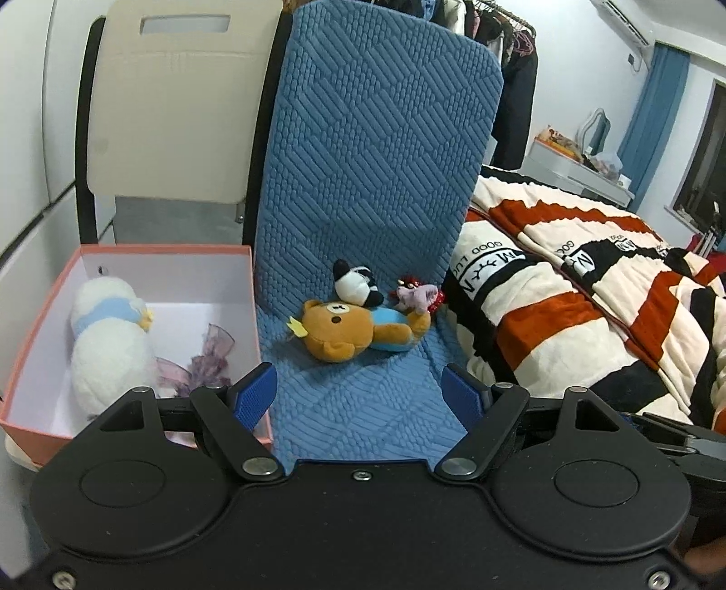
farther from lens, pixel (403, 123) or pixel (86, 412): Pixel (403, 123).
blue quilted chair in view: Yes.
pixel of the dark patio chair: Can't see any dark patio chair.
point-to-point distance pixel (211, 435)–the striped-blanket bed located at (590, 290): 72 cm.
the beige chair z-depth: 42 cm.
